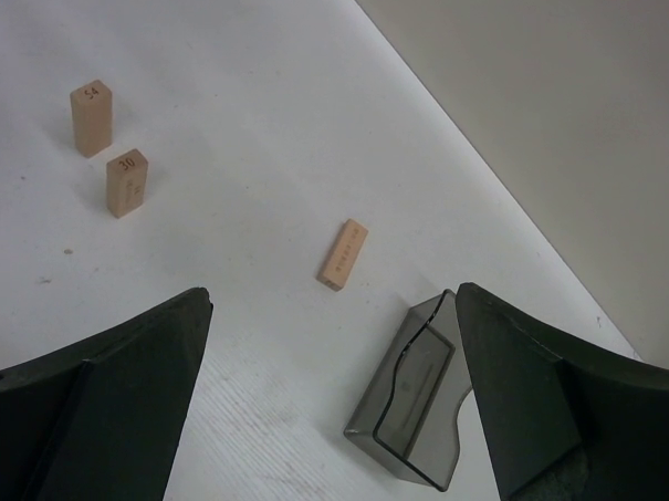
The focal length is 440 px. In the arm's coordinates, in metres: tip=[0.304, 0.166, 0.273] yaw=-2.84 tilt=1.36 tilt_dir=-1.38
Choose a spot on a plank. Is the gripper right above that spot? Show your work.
Plank: at (343, 253)
Spot straight below the gripper: (196, 387)
Gap right in the image ≈ 0.123 m
Gap up in the image ≈ 0.135 m
Image right, in the arm's axes = (cos(yaw), sin(yaw)) = (cos(-2.84), sin(-2.84)) = (-0.955, -0.297)
Image up, in the arm's axes = (-sin(yaw), cos(yaw)) = (0.297, -0.955)
Move = gap right * image right + gap up * image up = 0.123 * (-0.955, -0.297) + 0.135 * (0.297, -0.955) = (-0.077, -0.165) m
Target = tip + move = (0.304, 0.166) + (-0.077, -0.165) = (0.227, 0.001) m
Distance to move = sqrt((-0.077)^2 + (-0.165)^2) = 0.182 m
Lined up (within 0.02 m)? 0.182 >= 0.02, so no
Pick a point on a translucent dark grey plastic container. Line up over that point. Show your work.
Translucent dark grey plastic container: at (411, 393)
Spot straight below the gripper: (196, 387)
Gap right in the image ≈ 0.207 m
Gap up in the image ≈ 0.006 m
Image right, in the arm's axes = (cos(yaw), sin(yaw)) = (cos(-2.84), sin(-2.84)) = (-0.955, -0.297)
Image up, in the arm's axes = (-sin(yaw), cos(yaw)) = (0.297, -0.955)
Move = gap right * image right + gap up * image up = 0.207 * (-0.955, -0.297) + 0.006 * (0.297, -0.955) = (-0.196, -0.067) m
Target = tip + move = (0.304, 0.166) + (-0.196, -0.067) = (0.108, 0.099) m
Distance to move = sqrt((-0.196)^2 + (-0.067)^2) = 0.207 m
Lined up already (within 0.02 m)? 0.207 >= 0.02, so no
